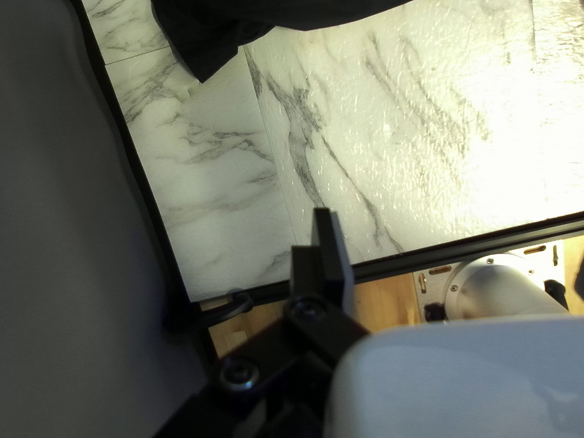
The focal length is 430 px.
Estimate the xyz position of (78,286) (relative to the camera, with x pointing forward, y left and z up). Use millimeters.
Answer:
(399, 195, -61)

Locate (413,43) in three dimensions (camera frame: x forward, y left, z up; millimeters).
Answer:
(493, -131, 190)

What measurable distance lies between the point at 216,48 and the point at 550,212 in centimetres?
43.6

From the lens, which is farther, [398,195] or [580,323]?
[398,195]

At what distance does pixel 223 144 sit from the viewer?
52.3 centimetres

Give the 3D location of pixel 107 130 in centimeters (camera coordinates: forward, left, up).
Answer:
(49.7, 20.8, 9.9)

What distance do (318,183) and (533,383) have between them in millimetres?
473

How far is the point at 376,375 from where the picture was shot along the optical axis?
0.07 meters

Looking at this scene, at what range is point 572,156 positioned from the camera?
53.2 centimetres

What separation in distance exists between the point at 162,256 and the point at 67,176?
17.6 cm

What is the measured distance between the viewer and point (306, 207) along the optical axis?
0.55 m

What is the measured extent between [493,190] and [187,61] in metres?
0.38

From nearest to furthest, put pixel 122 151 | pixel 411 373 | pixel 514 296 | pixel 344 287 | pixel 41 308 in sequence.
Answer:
pixel 411 373, pixel 344 287, pixel 41 308, pixel 514 296, pixel 122 151

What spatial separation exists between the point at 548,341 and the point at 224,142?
473 millimetres

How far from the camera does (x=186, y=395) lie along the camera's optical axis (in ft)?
1.89

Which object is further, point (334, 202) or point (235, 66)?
point (334, 202)

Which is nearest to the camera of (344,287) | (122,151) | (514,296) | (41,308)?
(344,287)

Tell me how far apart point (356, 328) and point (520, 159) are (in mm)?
510

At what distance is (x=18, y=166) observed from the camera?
352 millimetres

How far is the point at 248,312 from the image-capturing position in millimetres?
591

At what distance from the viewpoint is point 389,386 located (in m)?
0.07

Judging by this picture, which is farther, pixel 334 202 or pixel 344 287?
pixel 334 202

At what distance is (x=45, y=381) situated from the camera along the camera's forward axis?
0.34m
